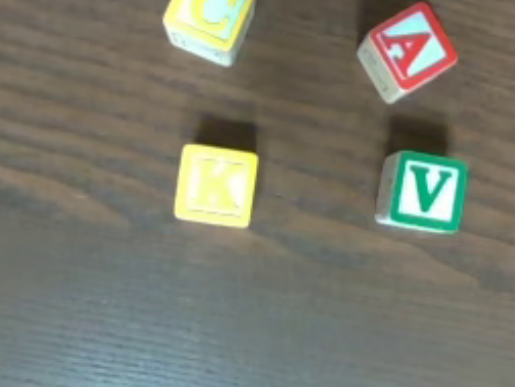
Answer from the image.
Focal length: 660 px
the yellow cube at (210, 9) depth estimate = 26.6 centimetres
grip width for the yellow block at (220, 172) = 2.9 centimetres
